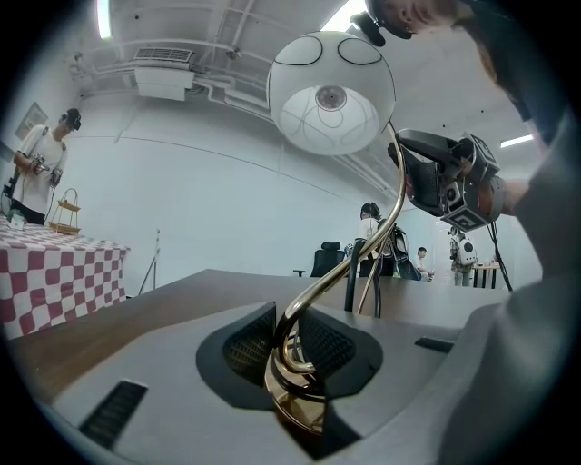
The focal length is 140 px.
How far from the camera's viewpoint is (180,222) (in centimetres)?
142.4

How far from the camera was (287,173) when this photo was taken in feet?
7.261

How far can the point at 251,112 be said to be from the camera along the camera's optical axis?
1533 mm

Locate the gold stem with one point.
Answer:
[313,294]

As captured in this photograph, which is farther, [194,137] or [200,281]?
[194,137]

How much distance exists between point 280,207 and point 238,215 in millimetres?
670

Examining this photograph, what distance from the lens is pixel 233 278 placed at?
53.8 cm

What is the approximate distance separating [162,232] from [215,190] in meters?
0.853

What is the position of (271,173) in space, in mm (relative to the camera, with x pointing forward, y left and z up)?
(2071, 286, 937)

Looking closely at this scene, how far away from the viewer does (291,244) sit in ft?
7.134

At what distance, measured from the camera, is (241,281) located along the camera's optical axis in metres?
0.502

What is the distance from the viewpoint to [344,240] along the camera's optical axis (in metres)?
2.811

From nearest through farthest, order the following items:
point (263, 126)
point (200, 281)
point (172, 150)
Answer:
1. point (200, 281)
2. point (172, 150)
3. point (263, 126)

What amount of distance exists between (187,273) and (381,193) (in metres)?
5.318

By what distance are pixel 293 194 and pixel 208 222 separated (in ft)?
4.510

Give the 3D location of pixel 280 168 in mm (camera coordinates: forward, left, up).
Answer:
(2150, 163, 1070)

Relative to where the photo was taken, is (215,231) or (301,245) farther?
(301,245)

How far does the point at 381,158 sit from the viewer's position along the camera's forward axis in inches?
121.32
